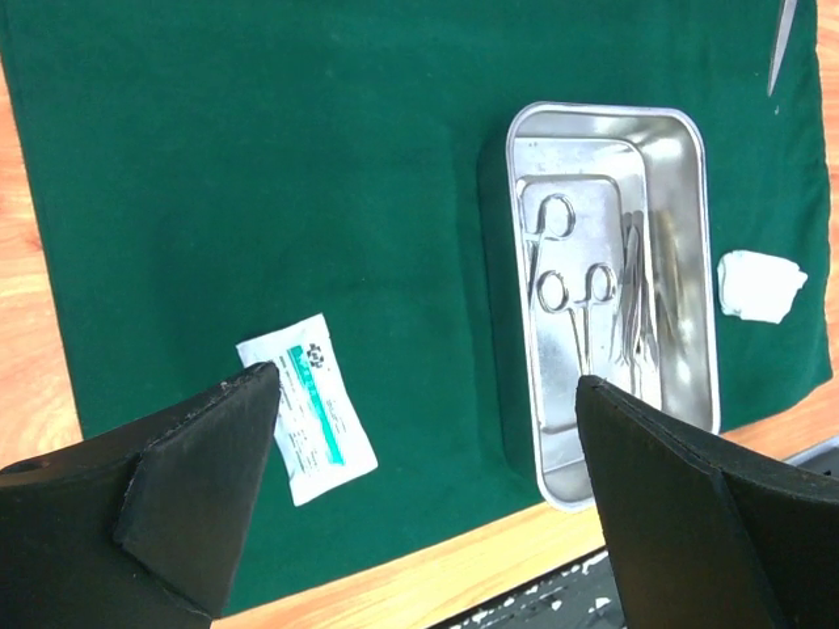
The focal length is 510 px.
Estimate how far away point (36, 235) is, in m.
0.22
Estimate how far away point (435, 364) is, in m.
0.31
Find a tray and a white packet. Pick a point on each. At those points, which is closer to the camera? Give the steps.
Tray: pixel (598, 186), depth ≈ 36.1 cm
White packet: pixel (319, 433), depth ≈ 27.8 cm
Depths: 27.8 < 36.1
Closer to the camera: white packet
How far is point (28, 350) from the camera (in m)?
0.22
